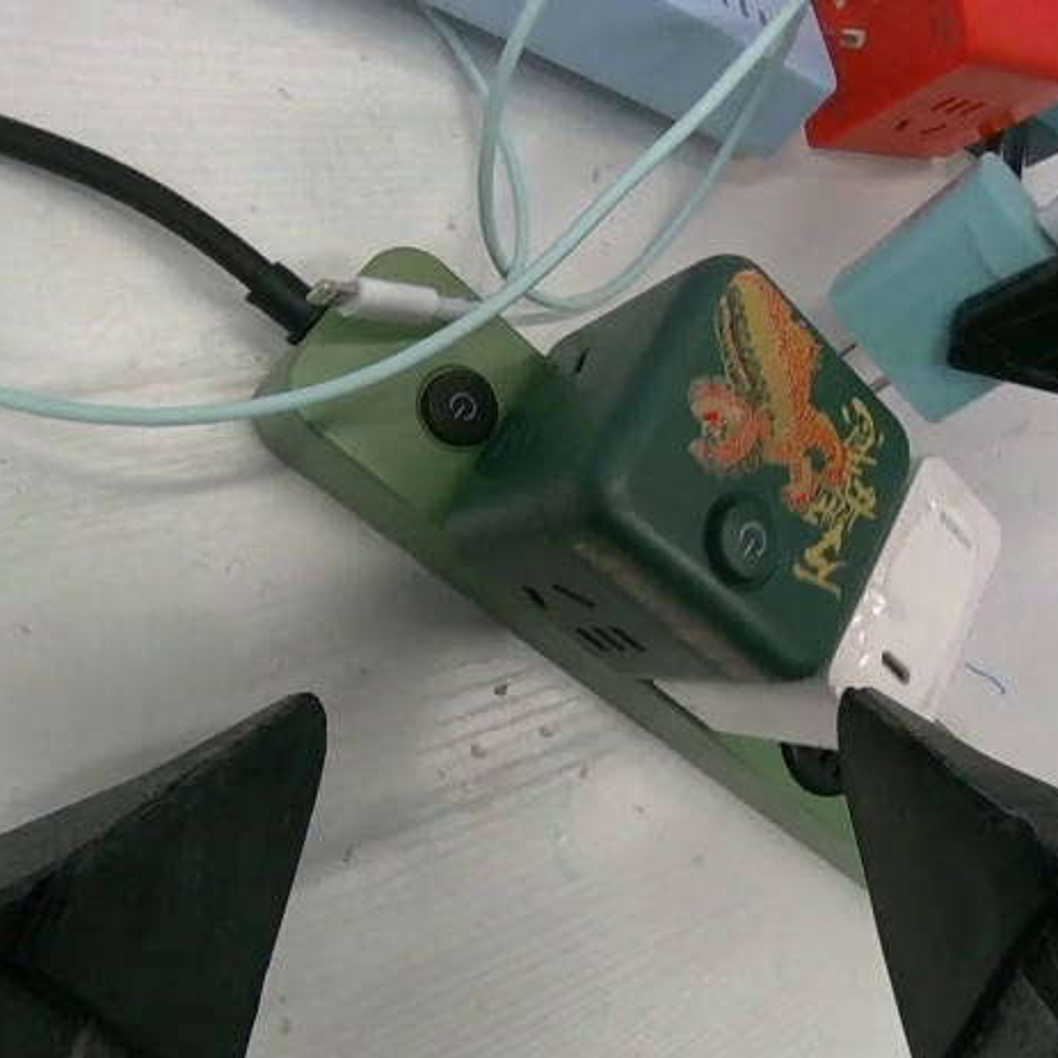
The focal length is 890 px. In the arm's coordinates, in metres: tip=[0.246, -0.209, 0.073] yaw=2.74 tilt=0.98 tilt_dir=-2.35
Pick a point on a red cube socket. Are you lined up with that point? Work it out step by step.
Red cube socket: at (933, 74)
Spot straight below the gripper: (449, 670)
Error right in the image ~ 0.113 m
Error up in the image ~ 0.154 m
Image right, in the arm's axes = (cos(yaw), sin(yaw)) = (cos(2.74), sin(2.74)) = (-0.920, 0.391)
Image up, in the arm's axes = (-sin(yaw), cos(yaw)) = (-0.391, -0.920)
Move = error right * image right + error up * image up = 0.113 * (-0.920, 0.391) + 0.154 * (-0.391, -0.920) = (-0.164, -0.097) m
Goal = tip + move = (0.246, -0.209) + (-0.164, -0.097) = (0.082, -0.306) m
Length of the move = sqrt((-0.164)**2 + (-0.097)**2) = 0.191 m
Lined up (within 0.02 m)? 0.191 >= 0.02, so no
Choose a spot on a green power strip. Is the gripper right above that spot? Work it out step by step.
Green power strip: at (366, 446)
Spot straight below the gripper: (449, 670)
Error right in the image ~ -0.027 m
Error up in the image ~ 0.045 m
Image right, in the arm's axes = (cos(yaw), sin(yaw)) = (cos(2.74), sin(2.74)) = (-0.920, 0.391)
Image up, in the arm's axes = (-sin(yaw), cos(yaw)) = (-0.391, -0.920)
Move = error right * image right + error up * image up = -0.027 * (-0.920, 0.391) + 0.045 * (-0.391, -0.920) = (0.007, -0.052) m
Goal = tip + move = (0.246, -0.209) + (0.007, -0.052) = (0.253, -0.261) m
Length of the move = sqrt(0.007**2 + (-0.052)**2) = 0.052 m
Lined up (within 0.02 m)? 0.052 >= 0.02, so no
